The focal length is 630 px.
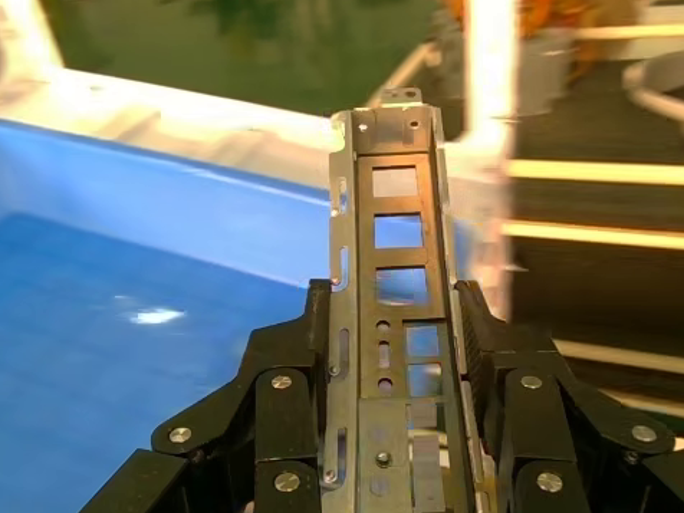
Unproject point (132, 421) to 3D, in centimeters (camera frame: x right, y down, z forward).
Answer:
(-11.1, 8.8, 32.9)

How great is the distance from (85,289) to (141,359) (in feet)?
0.26

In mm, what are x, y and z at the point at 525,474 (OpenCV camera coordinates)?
(28, 34, 93)

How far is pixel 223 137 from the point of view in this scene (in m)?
0.61

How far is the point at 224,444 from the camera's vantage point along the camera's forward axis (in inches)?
4.30

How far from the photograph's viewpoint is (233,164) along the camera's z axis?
1.881 ft

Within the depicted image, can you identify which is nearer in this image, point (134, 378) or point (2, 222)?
point (134, 378)

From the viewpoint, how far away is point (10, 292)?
40.9 centimetres

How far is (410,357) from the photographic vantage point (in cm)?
15.0

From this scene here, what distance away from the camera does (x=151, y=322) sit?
38.9cm

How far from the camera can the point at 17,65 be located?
675 millimetres

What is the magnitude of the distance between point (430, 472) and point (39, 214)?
0.44 metres

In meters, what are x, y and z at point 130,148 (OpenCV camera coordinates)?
(-0.143, -0.072, 0.433)

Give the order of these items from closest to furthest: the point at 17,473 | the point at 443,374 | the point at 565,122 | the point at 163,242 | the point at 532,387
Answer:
the point at 532,387 < the point at 443,374 < the point at 17,473 < the point at 163,242 < the point at 565,122

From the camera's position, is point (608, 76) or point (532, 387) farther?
point (608, 76)

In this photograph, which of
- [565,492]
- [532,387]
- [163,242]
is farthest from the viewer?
[163,242]

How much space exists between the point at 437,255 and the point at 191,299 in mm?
267

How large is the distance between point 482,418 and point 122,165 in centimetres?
36.4

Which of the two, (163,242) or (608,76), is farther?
(608,76)

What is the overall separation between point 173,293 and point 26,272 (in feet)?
0.34

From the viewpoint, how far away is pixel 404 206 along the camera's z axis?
181mm

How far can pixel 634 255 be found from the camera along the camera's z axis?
1.53m

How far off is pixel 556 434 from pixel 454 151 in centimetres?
45.8
